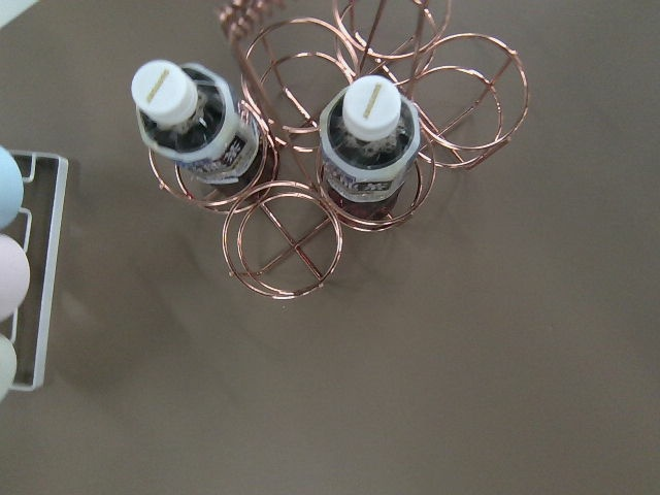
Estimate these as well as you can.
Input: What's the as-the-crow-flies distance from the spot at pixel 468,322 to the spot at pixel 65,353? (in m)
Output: 0.390 m
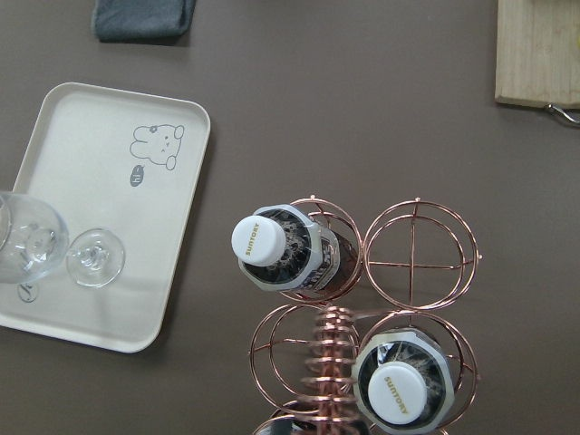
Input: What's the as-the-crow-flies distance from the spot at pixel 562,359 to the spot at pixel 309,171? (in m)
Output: 0.354 m
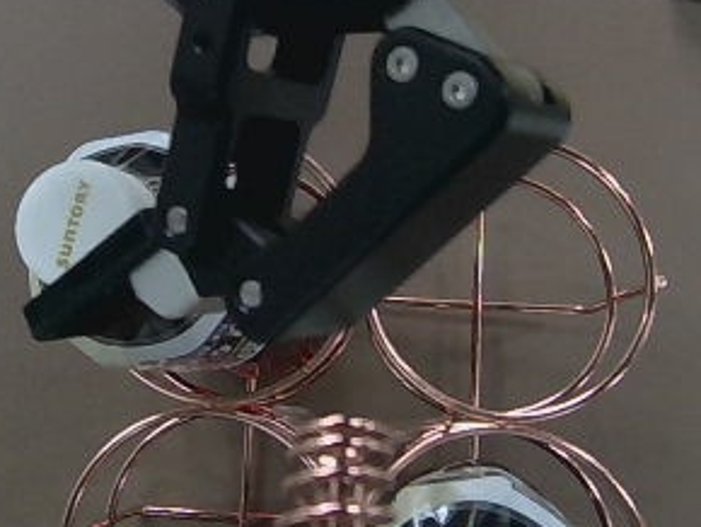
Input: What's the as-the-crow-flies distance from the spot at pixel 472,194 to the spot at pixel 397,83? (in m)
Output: 0.023 m
